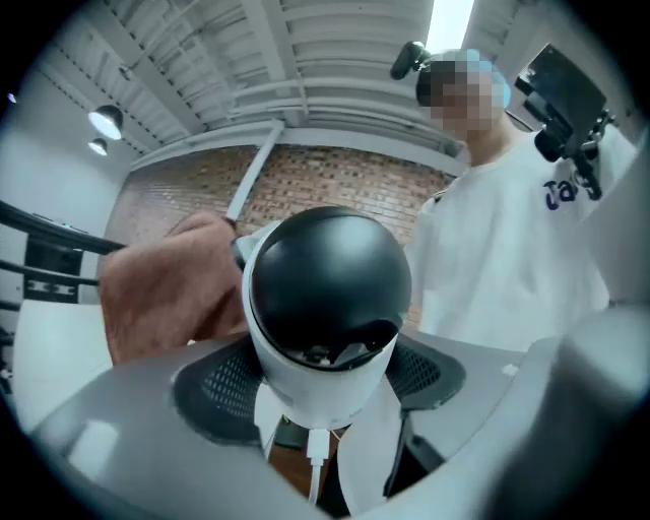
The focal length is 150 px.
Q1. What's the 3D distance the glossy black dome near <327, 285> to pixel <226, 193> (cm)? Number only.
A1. 177.7

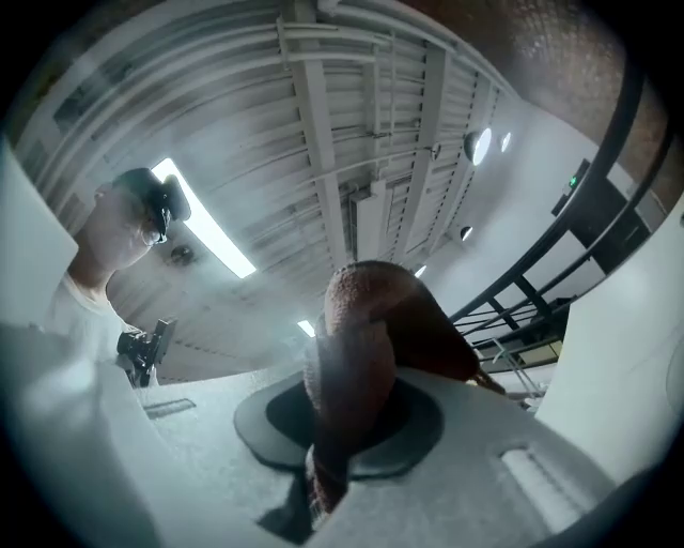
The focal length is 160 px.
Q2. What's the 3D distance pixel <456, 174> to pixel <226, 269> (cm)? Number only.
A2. 537.0

